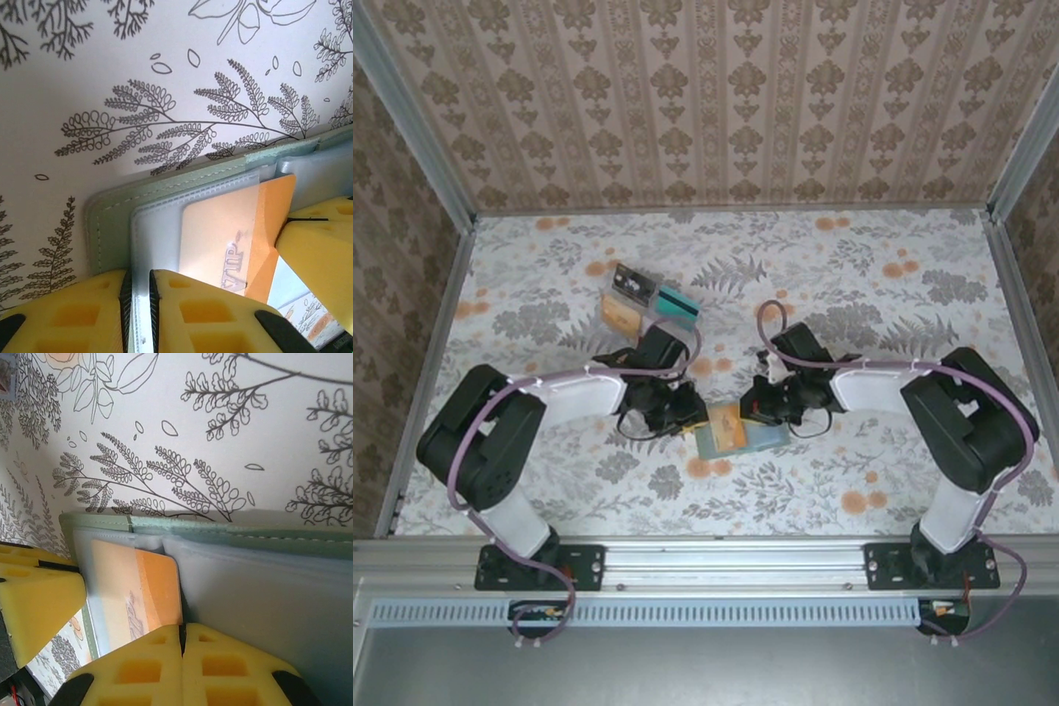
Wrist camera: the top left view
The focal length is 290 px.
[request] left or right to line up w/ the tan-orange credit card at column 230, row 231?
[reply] right
